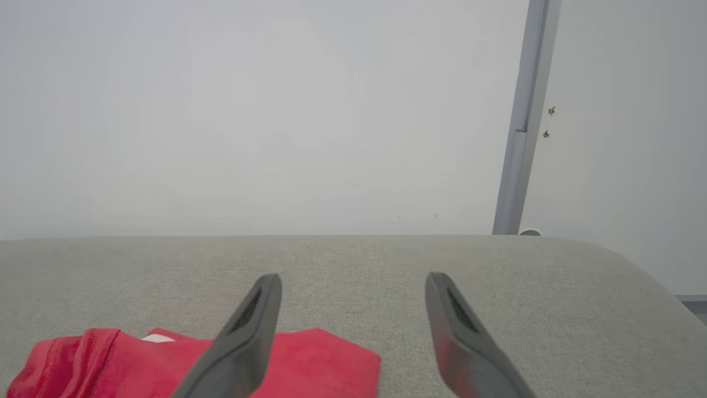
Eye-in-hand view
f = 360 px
Can you tell me whether the point at (367, 313) or the point at (498, 3) is closer to the camera?

The point at (367, 313).

Checking: how far is the point at (295, 187) from the point at (224, 207)?

13.9 centimeters.

Guess how far the point at (221, 199) is from the lens.

63.8 centimeters.

Would you say the point at (295, 187) or the point at (591, 352) is farther from the camera?

The point at (295, 187).

Please report the distance between the lens and the point at (11, 374).

25.9 centimeters.

Guess how far the point at (224, 207) is from the lens.

64.5 centimeters.

